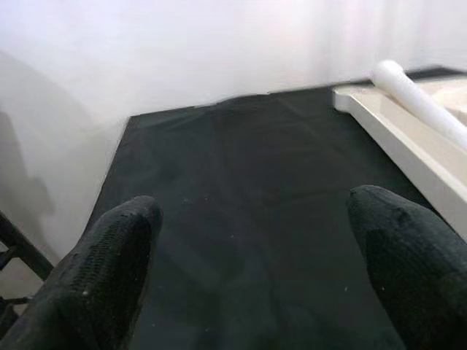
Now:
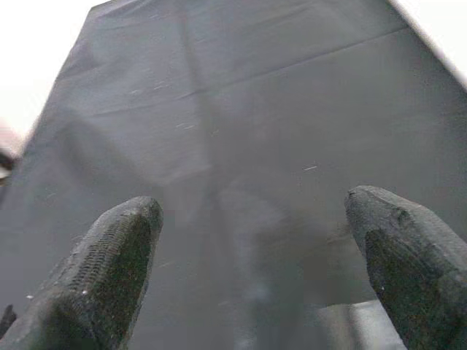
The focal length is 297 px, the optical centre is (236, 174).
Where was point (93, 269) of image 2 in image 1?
on the gripper
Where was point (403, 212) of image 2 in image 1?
on the gripper
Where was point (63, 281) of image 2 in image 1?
on the gripper
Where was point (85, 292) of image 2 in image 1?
on the gripper
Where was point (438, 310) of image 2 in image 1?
on the gripper
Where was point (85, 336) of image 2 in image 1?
on the gripper
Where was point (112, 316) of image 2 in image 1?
on the gripper
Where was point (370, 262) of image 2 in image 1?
on the gripper
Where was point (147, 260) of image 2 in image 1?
on the gripper
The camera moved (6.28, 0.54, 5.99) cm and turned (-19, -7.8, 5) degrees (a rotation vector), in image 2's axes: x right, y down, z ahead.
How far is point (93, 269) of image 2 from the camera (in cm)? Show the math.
In image 1: it moves with the camera, so can't triangulate
Estimated depth ~ 6.3 cm
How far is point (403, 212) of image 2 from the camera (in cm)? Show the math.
In image 1: it moves with the camera, so can't triangulate
Estimated depth ~ 7.4 cm
